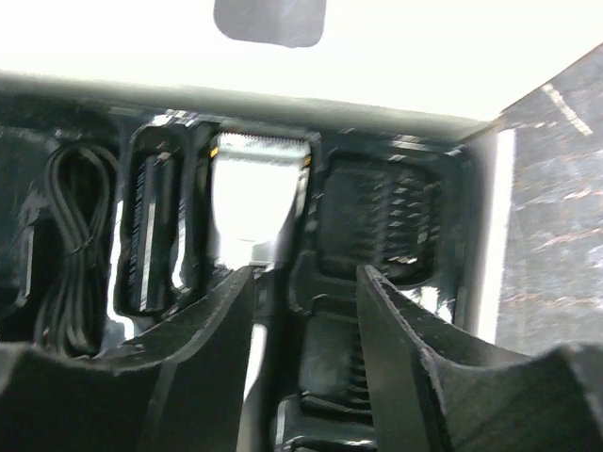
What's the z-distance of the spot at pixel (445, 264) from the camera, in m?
0.165
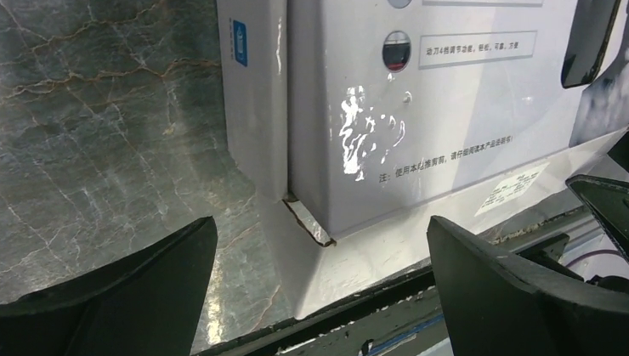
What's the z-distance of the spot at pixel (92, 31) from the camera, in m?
0.143
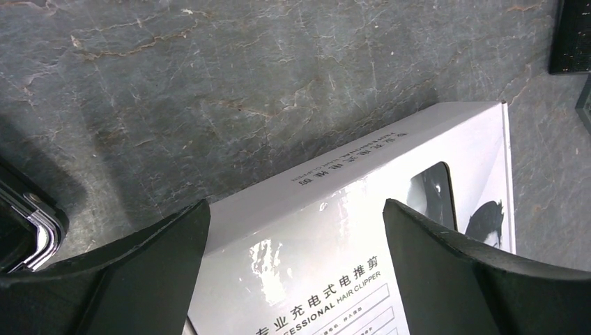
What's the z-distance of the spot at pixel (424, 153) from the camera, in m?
0.199
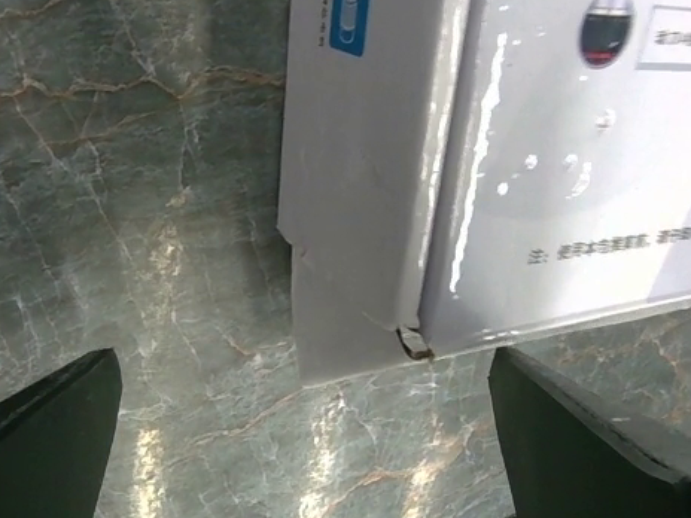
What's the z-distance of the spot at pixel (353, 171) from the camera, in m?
0.135
